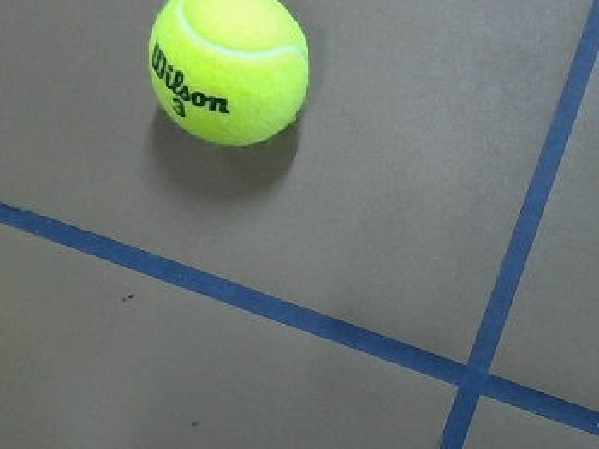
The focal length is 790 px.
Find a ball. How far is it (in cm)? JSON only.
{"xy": [228, 45], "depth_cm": 31.2}
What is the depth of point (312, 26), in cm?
38.2
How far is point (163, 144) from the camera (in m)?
0.372
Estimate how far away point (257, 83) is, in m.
0.318
